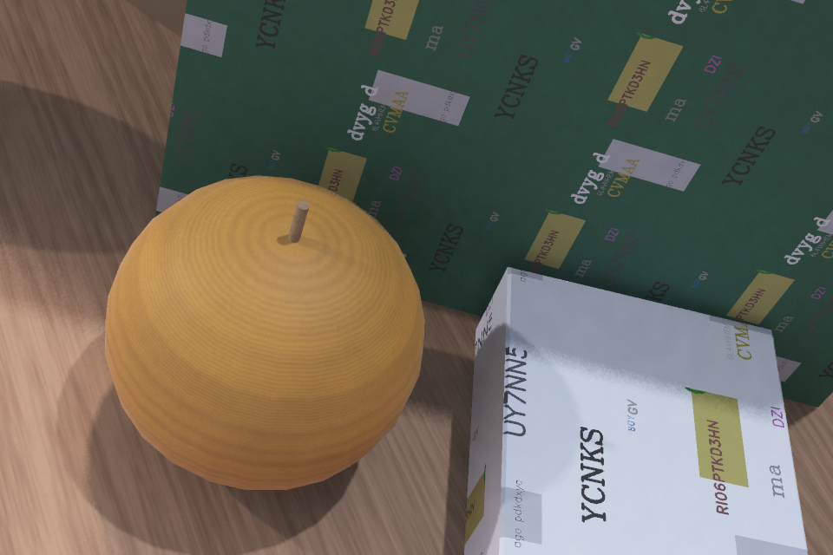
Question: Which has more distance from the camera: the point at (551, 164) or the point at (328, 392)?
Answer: The point at (551, 164).

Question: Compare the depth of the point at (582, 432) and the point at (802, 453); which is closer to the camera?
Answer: The point at (582, 432).

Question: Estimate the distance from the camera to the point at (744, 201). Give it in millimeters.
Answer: 282 millimetres.

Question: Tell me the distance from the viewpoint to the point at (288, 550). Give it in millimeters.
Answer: 267 millimetres.

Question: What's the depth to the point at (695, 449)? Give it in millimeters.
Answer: 279 millimetres.

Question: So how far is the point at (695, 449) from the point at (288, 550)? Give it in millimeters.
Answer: 99 millimetres.

